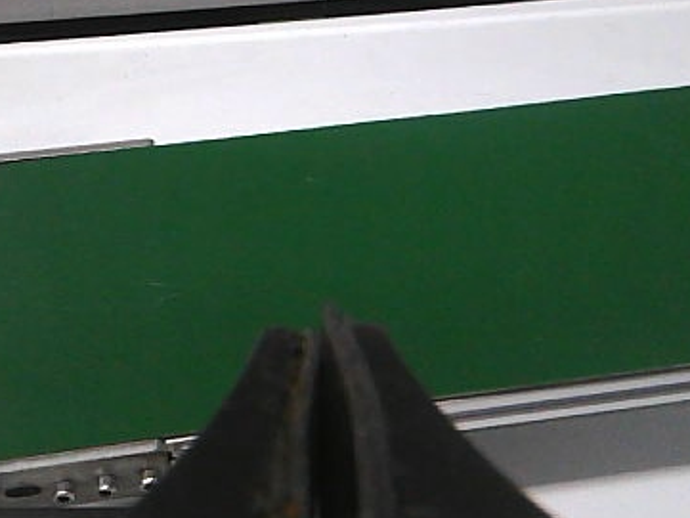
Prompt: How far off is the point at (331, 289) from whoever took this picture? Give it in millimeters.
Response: ~368 millimeters.

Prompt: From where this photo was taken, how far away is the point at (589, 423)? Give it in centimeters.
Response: ~36.1 centimeters.

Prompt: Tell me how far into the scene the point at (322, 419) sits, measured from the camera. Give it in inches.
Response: ~4.5 inches.

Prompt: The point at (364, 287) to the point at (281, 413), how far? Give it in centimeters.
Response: ~27.5 centimeters.

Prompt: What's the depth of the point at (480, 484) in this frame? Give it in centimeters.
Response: ~8.2 centimeters.

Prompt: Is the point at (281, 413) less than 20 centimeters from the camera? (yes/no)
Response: Yes.

